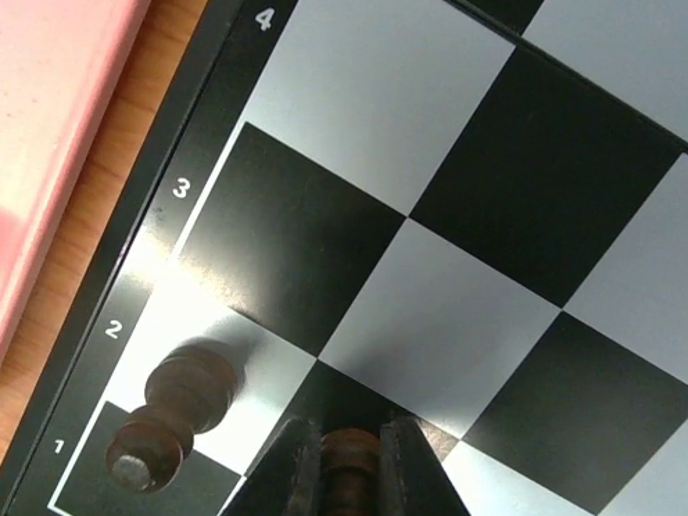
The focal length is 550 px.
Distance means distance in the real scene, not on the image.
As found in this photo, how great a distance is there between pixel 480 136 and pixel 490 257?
2.0 cm

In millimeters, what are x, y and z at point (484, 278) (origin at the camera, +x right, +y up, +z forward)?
(24, -3, 94)

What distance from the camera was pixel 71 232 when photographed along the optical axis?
0.378 ft

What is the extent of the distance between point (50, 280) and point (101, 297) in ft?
0.082

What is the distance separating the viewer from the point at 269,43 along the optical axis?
87 millimetres

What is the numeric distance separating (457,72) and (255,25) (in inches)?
1.30

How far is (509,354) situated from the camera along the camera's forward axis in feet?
0.320

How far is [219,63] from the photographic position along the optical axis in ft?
0.292

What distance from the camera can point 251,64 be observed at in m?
0.088

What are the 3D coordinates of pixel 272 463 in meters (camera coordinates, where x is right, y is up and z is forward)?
(-0.010, -0.028, 0.074)

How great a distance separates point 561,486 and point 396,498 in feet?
0.176

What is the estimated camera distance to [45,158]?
4.32 inches

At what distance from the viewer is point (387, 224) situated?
0.306ft

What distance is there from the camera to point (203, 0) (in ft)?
0.324

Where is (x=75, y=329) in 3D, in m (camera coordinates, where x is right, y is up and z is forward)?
(-0.053, -0.014, 0.107)

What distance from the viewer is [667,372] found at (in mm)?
95

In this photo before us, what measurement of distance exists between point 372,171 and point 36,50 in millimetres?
70

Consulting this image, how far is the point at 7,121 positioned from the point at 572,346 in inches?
4.60

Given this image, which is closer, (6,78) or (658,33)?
(658,33)
